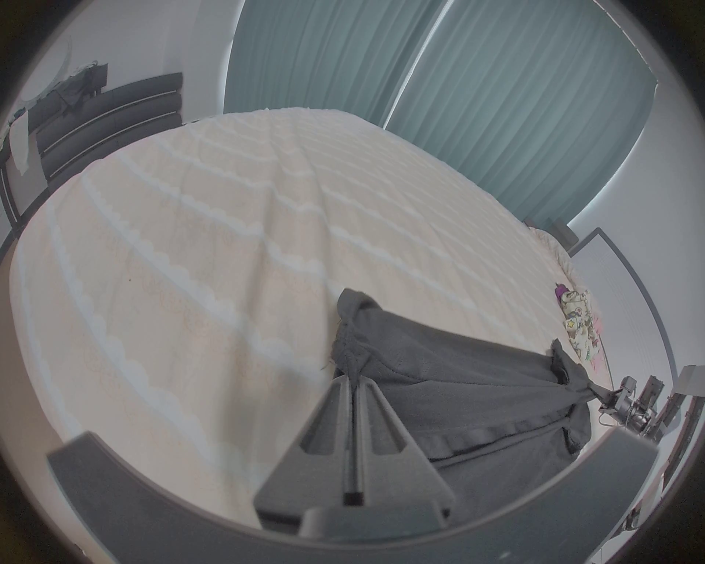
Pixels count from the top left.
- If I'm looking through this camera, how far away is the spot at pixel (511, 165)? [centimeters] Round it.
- Around 104 centimeters.
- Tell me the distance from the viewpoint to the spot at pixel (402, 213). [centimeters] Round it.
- 31 centimeters from the camera.
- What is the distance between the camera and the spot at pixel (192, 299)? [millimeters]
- The spot at pixel (192, 299) sits about 119 millimeters away.
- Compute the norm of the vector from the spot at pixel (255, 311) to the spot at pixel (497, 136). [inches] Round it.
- approx 68 inches
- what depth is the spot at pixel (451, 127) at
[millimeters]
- About 1023 millimeters from the camera.
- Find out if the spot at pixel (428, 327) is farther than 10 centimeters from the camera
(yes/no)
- Yes.
